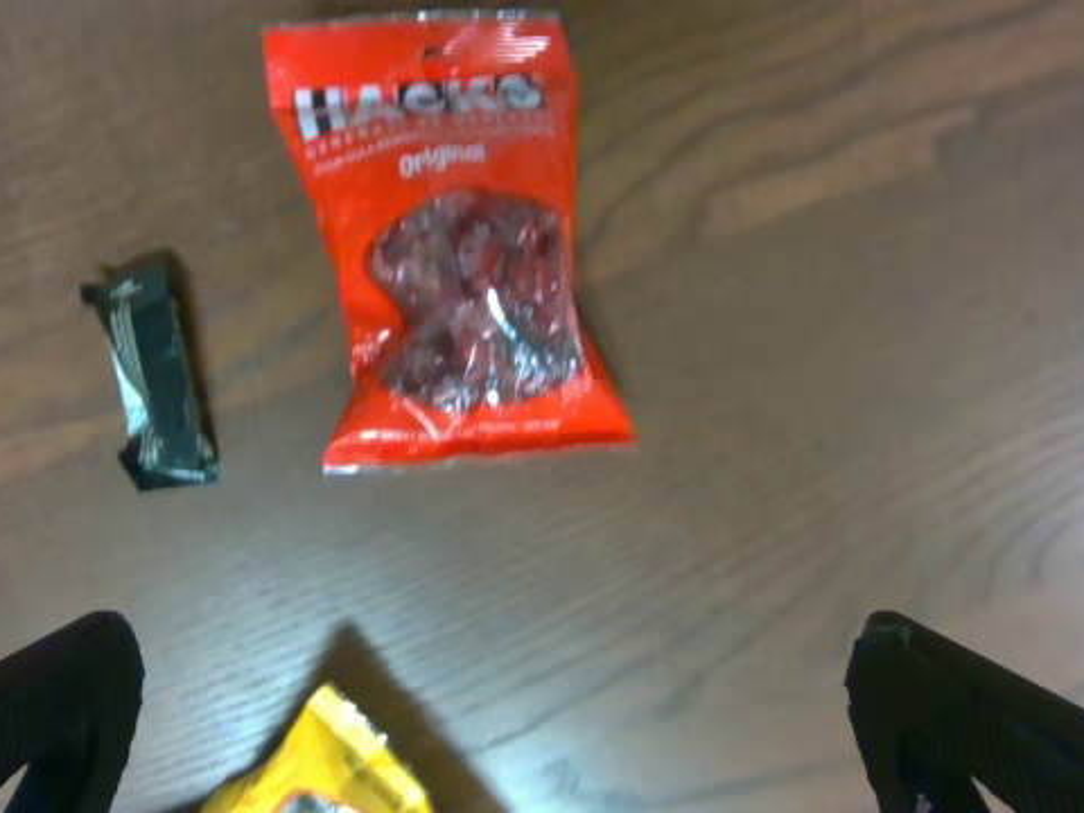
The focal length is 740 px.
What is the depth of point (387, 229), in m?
0.248
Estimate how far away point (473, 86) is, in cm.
26.1
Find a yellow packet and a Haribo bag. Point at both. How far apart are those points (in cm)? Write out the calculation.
Yellow packet: pixel (333, 771), depth: about 26.3 cm
Haribo bag: pixel (423, 100), depth: about 25.6 cm
Difference across the image: about 24.1 cm
Depth difference = 26.3 - 25.6 = 0.7 cm
Total distance = sqrt(difference across the image^2 + depth difference^2) = sqrt(24.1^2 + 0.7^2) = 24.1 cm
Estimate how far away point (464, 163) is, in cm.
24.4
